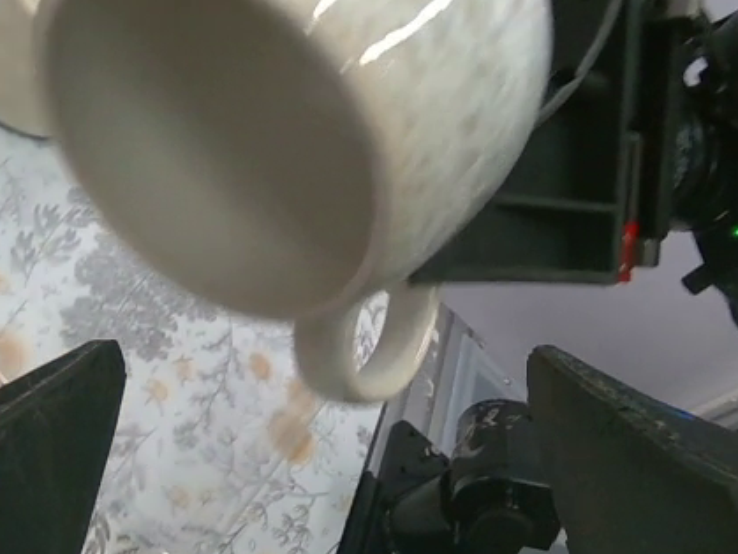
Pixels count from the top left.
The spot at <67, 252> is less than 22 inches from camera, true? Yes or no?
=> Yes
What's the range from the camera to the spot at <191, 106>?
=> 139 millimeters
